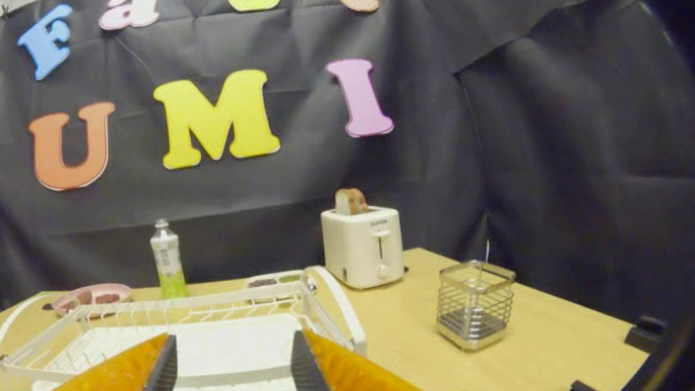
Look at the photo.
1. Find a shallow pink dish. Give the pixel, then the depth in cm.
column 92, row 297, 57.1 centimeters
